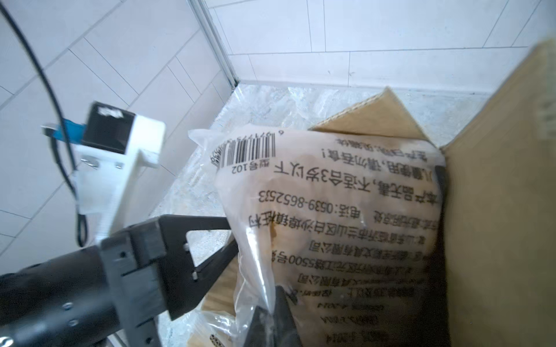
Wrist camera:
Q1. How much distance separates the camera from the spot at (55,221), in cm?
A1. Approx. 41.9 centimetres.

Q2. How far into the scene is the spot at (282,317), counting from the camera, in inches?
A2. Approx. 2.9 inches.

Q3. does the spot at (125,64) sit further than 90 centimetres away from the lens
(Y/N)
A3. N.

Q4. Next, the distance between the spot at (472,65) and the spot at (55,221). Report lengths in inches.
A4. Approx. 35.9 inches.

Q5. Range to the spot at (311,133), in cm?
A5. Approx. 11.0 centimetres.

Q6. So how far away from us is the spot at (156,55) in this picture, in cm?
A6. Approx. 50.6 centimetres.

